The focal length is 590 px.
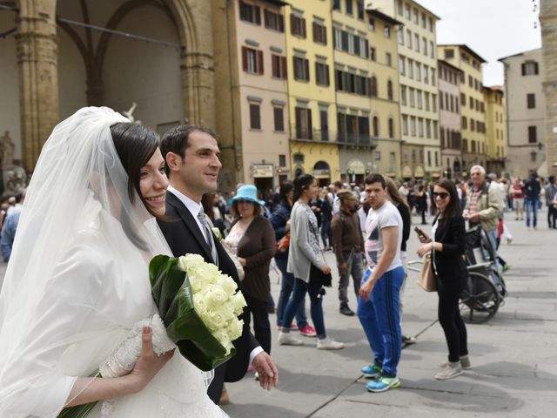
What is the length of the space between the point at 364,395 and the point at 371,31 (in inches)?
1745

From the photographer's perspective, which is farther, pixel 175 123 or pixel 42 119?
pixel 175 123

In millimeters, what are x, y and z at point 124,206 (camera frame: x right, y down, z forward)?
(-506, -7, 1950)

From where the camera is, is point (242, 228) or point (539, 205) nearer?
point (242, 228)

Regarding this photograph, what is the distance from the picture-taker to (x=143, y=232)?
2020 mm

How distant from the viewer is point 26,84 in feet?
78.3

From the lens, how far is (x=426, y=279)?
5645mm

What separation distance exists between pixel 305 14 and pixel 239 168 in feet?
40.0

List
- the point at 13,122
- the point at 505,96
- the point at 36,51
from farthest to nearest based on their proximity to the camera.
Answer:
the point at 505,96, the point at 13,122, the point at 36,51

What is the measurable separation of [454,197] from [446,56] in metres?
66.8

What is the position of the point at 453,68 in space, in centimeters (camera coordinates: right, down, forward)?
(1894, -1518, 6425)

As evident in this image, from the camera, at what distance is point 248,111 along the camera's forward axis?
3306 cm

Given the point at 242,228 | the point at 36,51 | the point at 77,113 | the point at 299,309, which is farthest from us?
the point at 36,51

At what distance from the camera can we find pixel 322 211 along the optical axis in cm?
1720

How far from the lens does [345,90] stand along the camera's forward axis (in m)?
42.3

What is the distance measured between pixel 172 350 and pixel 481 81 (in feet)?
265

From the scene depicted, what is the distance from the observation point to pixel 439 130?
60.6 m

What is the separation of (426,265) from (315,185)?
153 centimetres

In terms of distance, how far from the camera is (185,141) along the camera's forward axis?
2.90 meters

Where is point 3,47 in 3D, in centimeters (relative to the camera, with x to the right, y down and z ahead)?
(-1453, -852, 3138)

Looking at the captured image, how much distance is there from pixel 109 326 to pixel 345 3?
4323 cm

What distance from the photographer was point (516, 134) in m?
66.0

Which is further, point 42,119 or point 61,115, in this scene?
point 61,115
